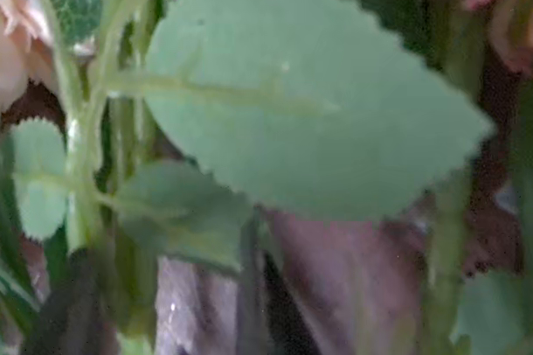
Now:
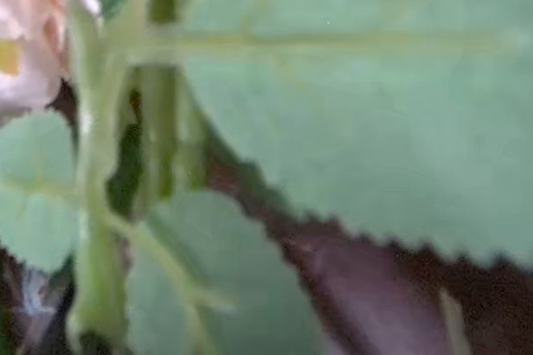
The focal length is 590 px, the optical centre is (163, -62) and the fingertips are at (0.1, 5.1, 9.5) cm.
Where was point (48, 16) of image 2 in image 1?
[19, 20]
